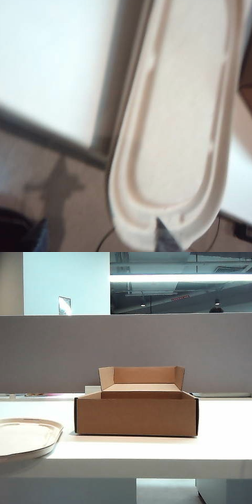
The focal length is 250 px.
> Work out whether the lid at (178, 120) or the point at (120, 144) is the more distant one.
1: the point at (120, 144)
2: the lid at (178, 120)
2
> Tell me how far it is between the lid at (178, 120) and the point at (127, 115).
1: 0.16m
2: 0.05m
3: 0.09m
2
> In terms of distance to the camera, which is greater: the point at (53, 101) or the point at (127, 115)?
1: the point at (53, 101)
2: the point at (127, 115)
2
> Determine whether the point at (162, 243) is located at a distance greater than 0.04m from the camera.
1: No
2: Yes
2
